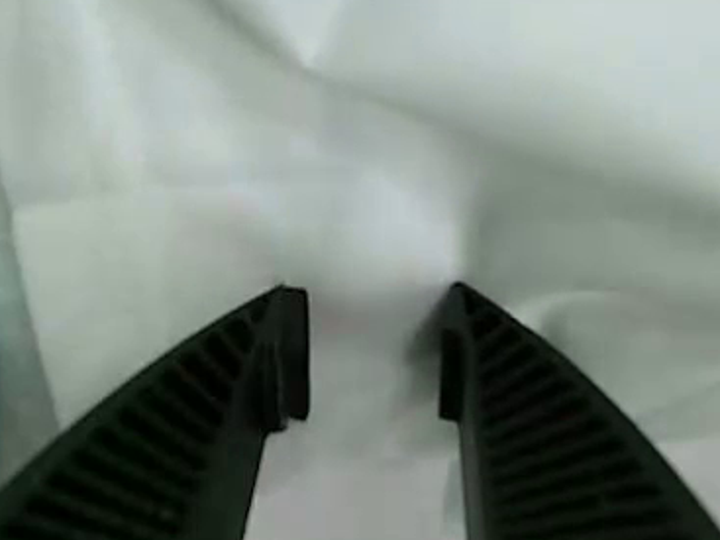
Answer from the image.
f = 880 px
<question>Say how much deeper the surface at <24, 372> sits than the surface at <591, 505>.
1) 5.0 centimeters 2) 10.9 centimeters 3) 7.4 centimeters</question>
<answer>1</answer>
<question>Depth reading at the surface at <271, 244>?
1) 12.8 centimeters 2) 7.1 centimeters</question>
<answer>1</answer>
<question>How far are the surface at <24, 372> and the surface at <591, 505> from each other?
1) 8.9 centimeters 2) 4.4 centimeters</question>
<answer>1</answer>
